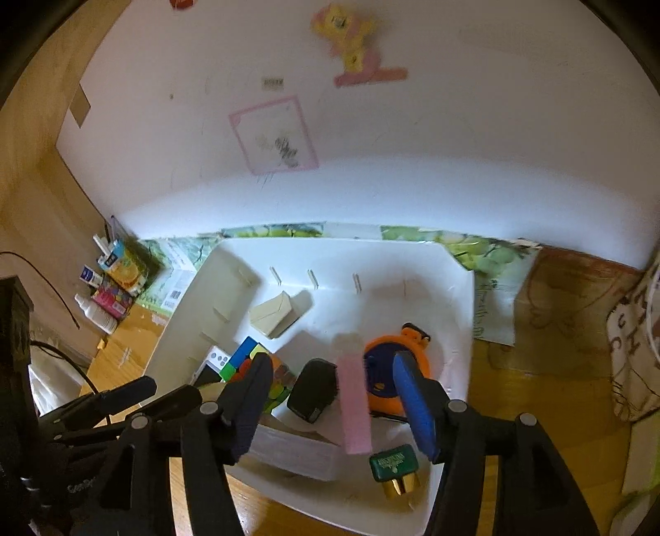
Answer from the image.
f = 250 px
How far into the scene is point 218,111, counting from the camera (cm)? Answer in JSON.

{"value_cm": 16.6}

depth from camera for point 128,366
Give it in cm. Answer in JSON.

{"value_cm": 35.0}

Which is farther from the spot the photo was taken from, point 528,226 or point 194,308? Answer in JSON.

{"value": "point 194,308"}

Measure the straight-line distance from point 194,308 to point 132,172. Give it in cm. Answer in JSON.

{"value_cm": 23.3}

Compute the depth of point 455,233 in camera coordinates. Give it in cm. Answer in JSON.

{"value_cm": 20.2}

